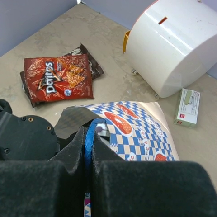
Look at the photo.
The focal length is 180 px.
Query: How long is it, the small white box at pixel [188, 106]? Answer in mm.
Result: 118 millimetres.
Query: Estimate how far from the lens the small white box at pixel [188, 106] is. Answer in mm.
Result: 535 millimetres.
